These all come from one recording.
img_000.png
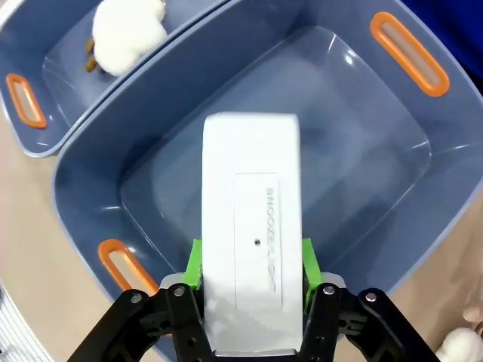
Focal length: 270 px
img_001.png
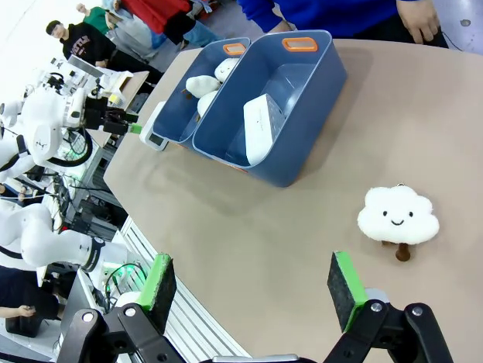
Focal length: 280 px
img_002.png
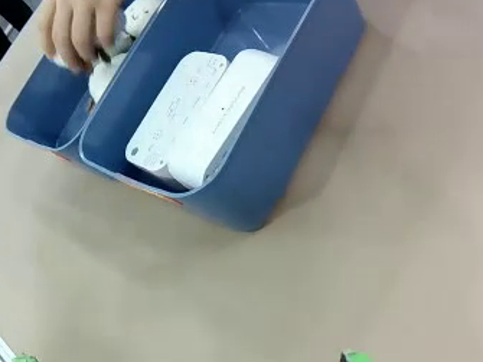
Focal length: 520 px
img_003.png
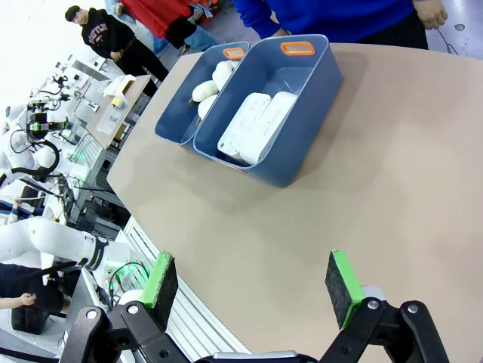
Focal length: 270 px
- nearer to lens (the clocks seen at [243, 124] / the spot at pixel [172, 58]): clocks seen at [243, 124]
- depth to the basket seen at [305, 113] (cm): 40.9
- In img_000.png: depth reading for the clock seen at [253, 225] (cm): 11.1
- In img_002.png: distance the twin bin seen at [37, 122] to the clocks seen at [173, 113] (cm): 29.1
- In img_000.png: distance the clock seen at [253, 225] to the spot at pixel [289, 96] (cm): 15.6
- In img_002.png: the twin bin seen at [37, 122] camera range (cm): 66.9
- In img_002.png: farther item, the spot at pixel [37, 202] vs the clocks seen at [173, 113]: spot at pixel [37, 202]
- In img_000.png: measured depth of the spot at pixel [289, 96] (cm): 23.0
